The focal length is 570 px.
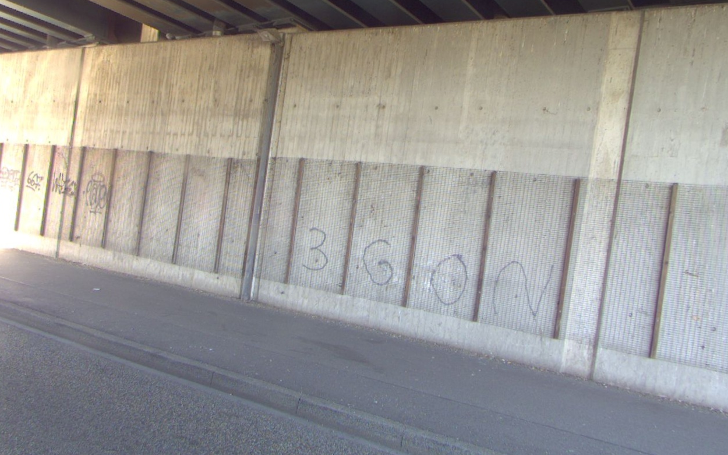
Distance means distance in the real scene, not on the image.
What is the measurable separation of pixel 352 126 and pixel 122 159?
17.6ft

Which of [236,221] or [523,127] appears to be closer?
[523,127]

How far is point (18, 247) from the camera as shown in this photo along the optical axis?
1299 cm

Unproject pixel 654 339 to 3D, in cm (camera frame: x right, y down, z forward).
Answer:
(342, 128, 704)

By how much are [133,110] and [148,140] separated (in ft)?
2.54

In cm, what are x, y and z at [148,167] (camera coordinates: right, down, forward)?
(-426, -114, 1109)

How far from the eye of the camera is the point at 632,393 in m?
7.01

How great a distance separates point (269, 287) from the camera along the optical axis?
9639 millimetres

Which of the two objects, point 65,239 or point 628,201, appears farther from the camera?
point 65,239

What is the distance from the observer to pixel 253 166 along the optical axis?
32.6ft

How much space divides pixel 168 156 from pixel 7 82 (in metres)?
6.08

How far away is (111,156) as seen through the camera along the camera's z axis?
461 inches

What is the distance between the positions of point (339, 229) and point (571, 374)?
3.86 m

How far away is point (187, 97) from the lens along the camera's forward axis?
10833 mm

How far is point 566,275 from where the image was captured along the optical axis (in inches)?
296

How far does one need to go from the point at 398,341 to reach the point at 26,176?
33.3 ft

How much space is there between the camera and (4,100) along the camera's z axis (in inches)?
540

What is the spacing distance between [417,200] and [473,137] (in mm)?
1148

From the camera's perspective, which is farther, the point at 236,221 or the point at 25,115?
the point at 25,115

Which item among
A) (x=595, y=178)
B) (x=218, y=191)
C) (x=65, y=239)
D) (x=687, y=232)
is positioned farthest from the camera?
(x=65, y=239)

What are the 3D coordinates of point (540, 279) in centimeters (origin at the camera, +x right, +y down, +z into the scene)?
(229, 66, 767)

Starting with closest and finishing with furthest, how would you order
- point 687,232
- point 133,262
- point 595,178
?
point 687,232 < point 595,178 < point 133,262

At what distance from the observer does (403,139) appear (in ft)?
28.6
